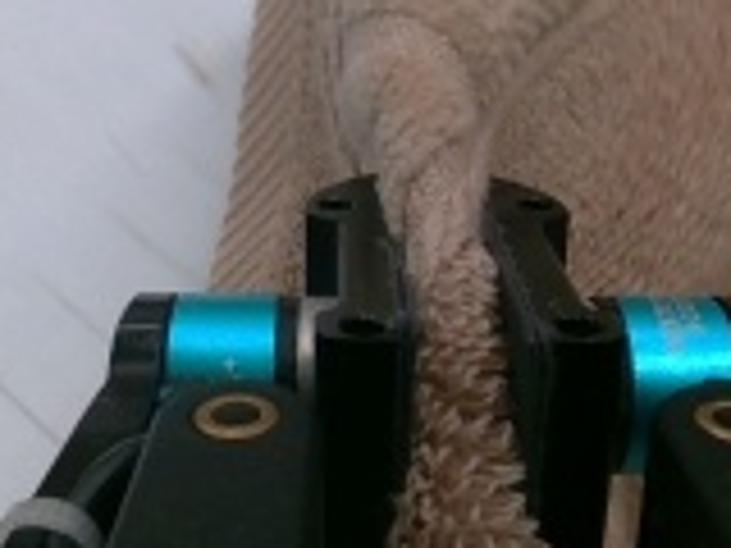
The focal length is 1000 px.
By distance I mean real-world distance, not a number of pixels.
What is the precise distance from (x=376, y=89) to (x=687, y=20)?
0.063m

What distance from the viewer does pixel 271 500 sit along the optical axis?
6.4 cm

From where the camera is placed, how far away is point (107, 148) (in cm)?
20.9

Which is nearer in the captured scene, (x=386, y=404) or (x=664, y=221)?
(x=386, y=404)

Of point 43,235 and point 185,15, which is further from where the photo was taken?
point 185,15

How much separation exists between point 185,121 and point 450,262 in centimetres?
12.5

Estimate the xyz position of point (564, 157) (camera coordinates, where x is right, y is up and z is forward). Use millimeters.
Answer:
(31, 18, 155)

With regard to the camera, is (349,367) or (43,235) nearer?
(349,367)

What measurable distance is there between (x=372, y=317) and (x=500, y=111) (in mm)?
68

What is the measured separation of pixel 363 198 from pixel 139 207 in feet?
0.323

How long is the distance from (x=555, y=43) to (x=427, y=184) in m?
0.050

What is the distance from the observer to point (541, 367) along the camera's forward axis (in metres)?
0.083

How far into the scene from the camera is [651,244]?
16.3 cm

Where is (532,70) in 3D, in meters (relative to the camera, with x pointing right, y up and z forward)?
(0.025, 0.031, 0.148)

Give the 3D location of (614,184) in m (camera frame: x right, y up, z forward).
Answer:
(0.040, 0.014, 0.159)

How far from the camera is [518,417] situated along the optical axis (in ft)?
0.289

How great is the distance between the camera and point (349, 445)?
0.084 meters

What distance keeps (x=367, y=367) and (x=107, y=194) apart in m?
0.135

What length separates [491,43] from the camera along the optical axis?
139 mm

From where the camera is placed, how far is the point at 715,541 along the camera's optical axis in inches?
2.51

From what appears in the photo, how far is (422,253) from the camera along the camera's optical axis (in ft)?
0.330

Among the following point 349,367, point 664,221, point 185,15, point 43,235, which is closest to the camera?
point 349,367

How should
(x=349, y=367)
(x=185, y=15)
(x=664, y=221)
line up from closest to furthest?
(x=349, y=367), (x=664, y=221), (x=185, y=15)
